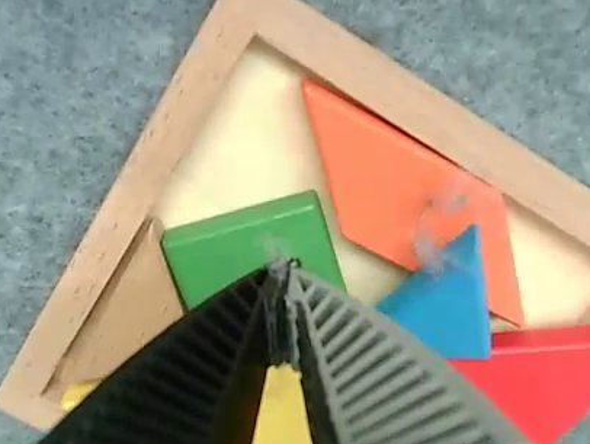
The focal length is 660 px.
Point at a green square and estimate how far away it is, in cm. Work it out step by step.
Position in the image: (230, 245)
Endpoints: (173, 280), (331, 238)
Span in pixels = sqrt((331 - 173)**2 + (280 - 238)**2) = 163 px
Actual span ~ 3.6 cm
Depth = focal length * actual span / span in pixels = 660 * 3.6 / 163 = 14.6 cm
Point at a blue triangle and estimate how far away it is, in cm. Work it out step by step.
Position in the image: (446, 300)
Endpoints: (425, 265), (490, 341)
Span in pixels = sqrt((490 - 425)**2 + (341 - 265)**2) = 100 px
Actual span ~ 2.1 cm
Depth = focal length * actual span / span in pixels = 660 * 2.1 / 100 = 13.9 cm
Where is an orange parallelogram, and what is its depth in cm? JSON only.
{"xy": [401, 182], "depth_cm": 13.9}
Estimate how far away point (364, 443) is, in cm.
8.3
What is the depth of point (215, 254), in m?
0.143
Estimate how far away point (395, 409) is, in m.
0.088
